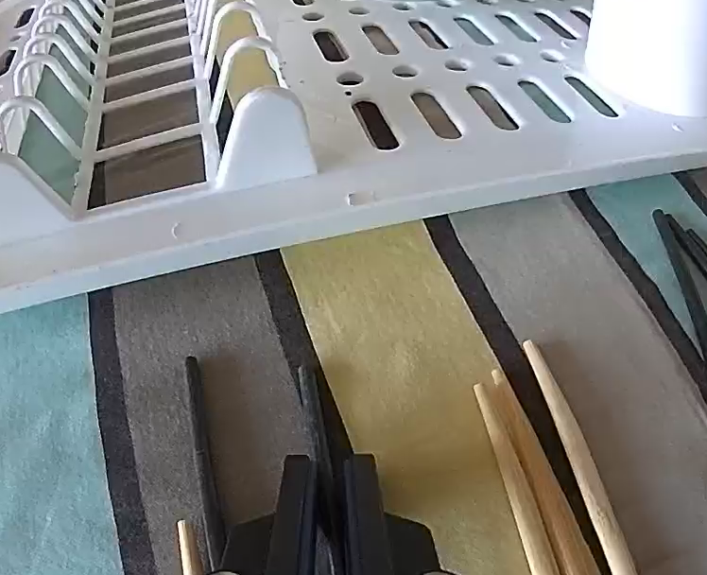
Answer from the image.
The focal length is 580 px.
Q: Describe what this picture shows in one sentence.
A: Dark gripper jaws reach over a striped cloth with several dark and pale chopsticks lying on it, in front of a white slotted dish rack.
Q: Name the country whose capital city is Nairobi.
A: Kenya
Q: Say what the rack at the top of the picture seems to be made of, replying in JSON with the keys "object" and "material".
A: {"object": "rack", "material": "plastic"}
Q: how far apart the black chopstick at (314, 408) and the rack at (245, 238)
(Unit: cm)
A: 5.2 centimetres
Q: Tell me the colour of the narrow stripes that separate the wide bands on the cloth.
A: Black or very dark grey
